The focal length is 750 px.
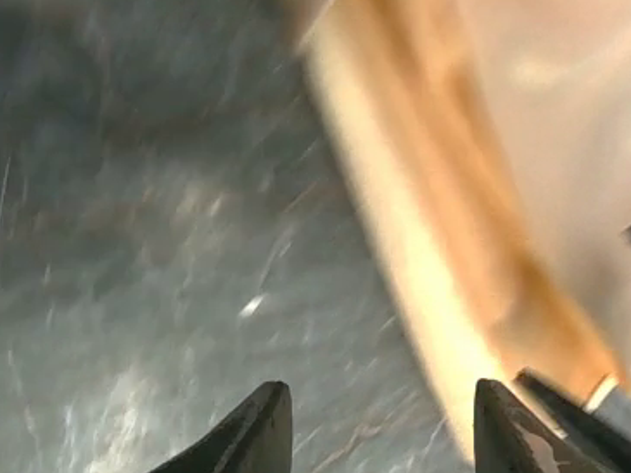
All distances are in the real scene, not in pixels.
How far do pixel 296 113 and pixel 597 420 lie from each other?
0.10 metres

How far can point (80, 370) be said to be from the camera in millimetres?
154

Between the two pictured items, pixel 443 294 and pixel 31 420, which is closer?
pixel 31 420

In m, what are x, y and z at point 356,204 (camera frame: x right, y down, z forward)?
(0.010, -0.007, 0.179)

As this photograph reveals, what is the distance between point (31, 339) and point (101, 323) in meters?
0.01

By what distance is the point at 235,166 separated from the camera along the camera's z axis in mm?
151

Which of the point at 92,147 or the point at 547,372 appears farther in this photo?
the point at 547,372

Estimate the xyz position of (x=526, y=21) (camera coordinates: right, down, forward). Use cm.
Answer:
(4.4, -4.4, 15.5)

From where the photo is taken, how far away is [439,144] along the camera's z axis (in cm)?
16.7

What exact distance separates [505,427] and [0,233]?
87 mm

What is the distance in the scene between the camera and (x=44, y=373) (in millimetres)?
149

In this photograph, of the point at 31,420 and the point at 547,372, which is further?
the point at 547,372

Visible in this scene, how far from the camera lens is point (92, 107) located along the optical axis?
5.02 inches

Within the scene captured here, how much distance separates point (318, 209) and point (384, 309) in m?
0.05

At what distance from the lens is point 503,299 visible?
8.06 inches

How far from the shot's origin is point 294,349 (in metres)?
0.19

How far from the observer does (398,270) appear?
0.621ft

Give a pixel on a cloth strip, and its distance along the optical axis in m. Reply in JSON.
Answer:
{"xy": [509, 140], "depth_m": 0.170}
